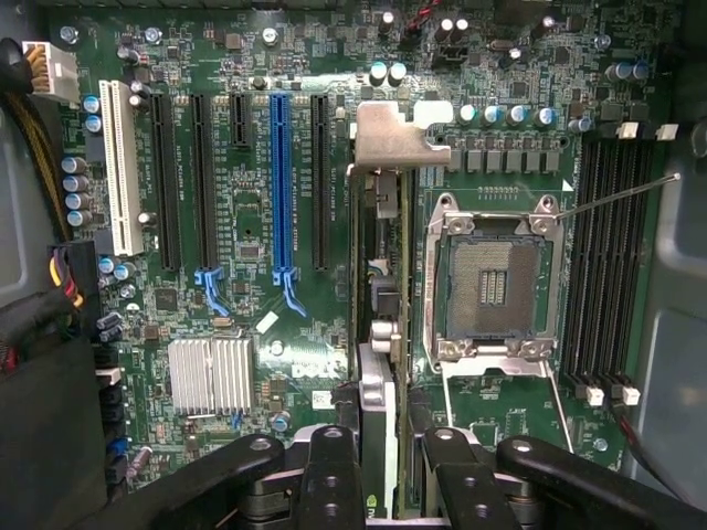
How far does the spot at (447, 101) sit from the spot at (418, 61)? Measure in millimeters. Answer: 25
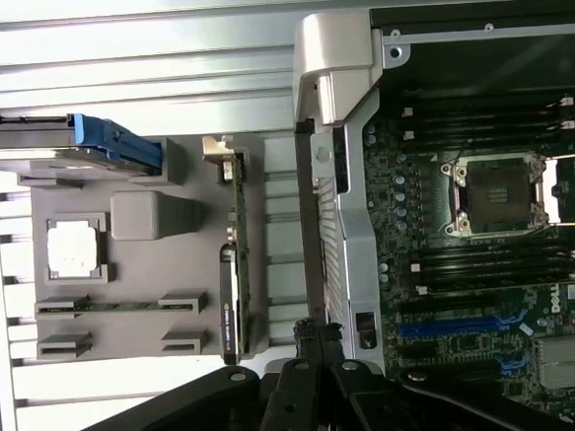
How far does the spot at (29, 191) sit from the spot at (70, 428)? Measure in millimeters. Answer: 233
